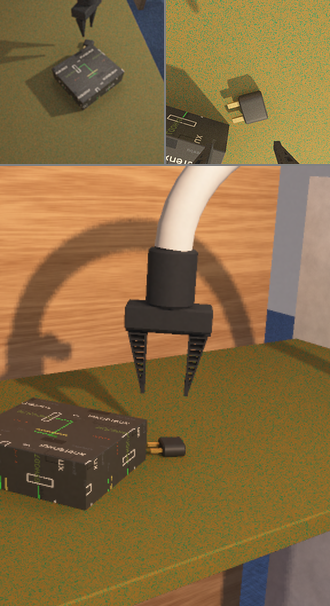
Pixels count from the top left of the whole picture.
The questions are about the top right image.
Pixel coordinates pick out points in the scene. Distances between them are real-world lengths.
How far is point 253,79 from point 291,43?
0.217 ft

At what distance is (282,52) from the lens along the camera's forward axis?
0.677 ft

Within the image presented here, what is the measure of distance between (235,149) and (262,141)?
0.042m

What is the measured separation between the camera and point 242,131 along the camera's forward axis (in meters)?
0.235

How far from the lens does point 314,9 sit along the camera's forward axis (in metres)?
0.194

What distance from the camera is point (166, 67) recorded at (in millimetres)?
205

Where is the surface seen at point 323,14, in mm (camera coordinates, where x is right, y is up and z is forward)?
(90, 82, 196)

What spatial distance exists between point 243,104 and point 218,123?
50mm

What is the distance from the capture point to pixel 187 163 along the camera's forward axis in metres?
0.177

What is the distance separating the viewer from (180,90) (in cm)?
21.5

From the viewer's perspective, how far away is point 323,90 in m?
0.223

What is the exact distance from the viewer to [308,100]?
0.226m

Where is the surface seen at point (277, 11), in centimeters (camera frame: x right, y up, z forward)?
(3.6, 8.5, 19.3)
